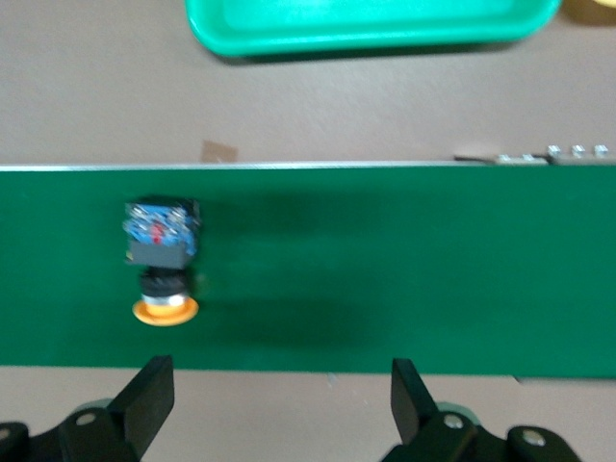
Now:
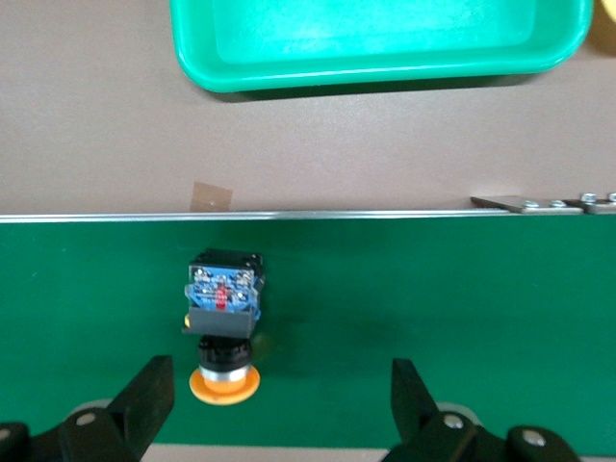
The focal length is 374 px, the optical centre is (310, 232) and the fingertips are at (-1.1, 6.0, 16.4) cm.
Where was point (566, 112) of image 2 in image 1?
[542, 77]
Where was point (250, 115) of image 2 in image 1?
[255, 79]
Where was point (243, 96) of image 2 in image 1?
[248, 61]
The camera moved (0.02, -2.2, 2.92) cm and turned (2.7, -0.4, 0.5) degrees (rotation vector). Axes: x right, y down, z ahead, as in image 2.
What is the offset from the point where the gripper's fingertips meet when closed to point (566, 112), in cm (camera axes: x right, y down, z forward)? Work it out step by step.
Same point in image 1: (542, 77)
Lens distortion: small
With the camera's turn undone = (542, 77) rotated by (-2.7, 0.4, -0.5) degrees = (540, 95)
Disparity in x = 540 − 566 = -26 px
Pixels from centre = 540 − 310 = 230 px
Depth = (focal length × move right − pixels from centre × move ahead) ÷ disparity = (374 × 0.02 − 230 × 2.92) ÷ (-26) = (7.48 − 671.6) ÷ (-26) = -664.12 ÷ (-26) = 25.5 cm
Right of the camera ≈ 17.7 cm
Down from the camera ≈ -8.4 cm
From the fingertips = (right, down, depth) − fingertips = (17.7, -8.4, 25.5) − (-1.1, 6.0, 16.4) = (18.8, -14.4, 9.1) cm
Would the fingertips close on that exact spot? no
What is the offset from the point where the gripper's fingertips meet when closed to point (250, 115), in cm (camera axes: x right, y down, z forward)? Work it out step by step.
Same point in image 1: (255, 79)
Lens distortion: small, but the shift is too small to rely on once the turn is undone
Estimated depth ≈ 26.2 cm
Right of the camera = (x − centre x) × depth ÷ focal length = (250 − 310) × 26.2 ÷ 374 = -4.2 cm
Down from the camera = (y − centre y) × depth ÷ focal length = (115 − 232) × 26.2 ÷ 374 = -8.2 cm
From the fingertips = (right, down, depth) − fingertips = (-4.2, -8.2, 26.2) − (-1.1, 6.0, 16.4) = (-3.1, -14.2, 9.8) cm
Would the fingertips close on that exact spot? no
